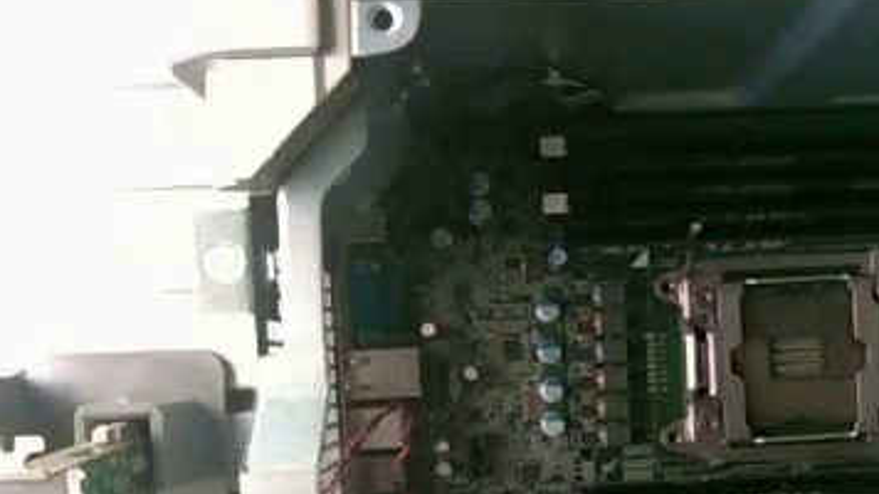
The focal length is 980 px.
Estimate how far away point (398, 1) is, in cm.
20.9
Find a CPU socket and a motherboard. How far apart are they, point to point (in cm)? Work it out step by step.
CPU socket: at (798, 339), depth ≈ 36.1 cm
Motherboard: at (754, 426), depth ≈ 36.0 cm
Offset across the image ≈ 3.6 cm
Depth offset = 36.1 - 36.0 = 0.1 cm
Straight-line distance = √(offset across the image² + depth offset²) = √(3.6² + 0.1²) = 3.6 cm
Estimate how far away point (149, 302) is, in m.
0.38
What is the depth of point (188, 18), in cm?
20.6
